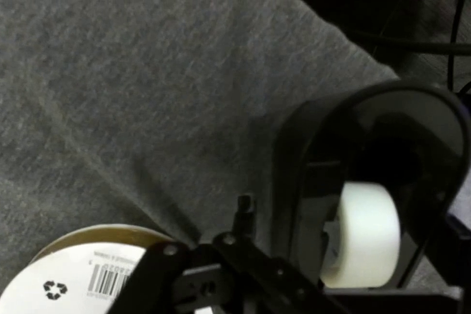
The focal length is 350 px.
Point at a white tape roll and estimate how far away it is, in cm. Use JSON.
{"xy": [370, 236], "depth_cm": 13.8}
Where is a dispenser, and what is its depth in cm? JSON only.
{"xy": [295, 140], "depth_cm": 14.7}
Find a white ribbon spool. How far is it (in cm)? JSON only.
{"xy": [69, 289], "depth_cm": 16.0}
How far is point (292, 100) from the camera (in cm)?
17.6
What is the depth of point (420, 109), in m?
0.130
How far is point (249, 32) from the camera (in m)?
0.164
